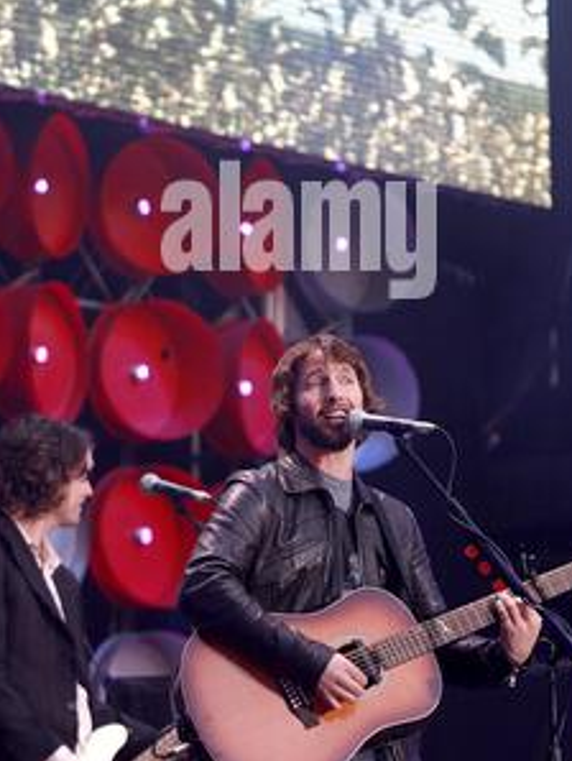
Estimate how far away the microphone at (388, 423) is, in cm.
981.5
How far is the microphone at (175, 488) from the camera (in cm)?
1125.9
